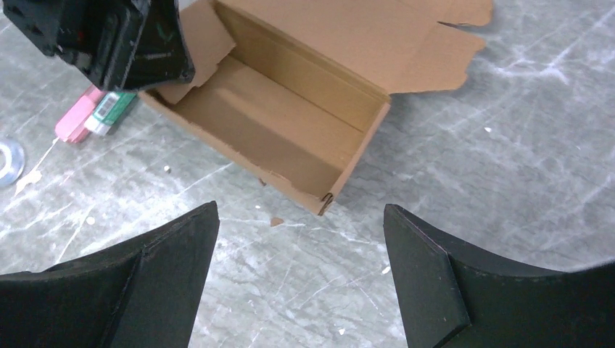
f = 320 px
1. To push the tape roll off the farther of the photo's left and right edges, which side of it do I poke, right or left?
left
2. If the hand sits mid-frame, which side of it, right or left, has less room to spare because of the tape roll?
left
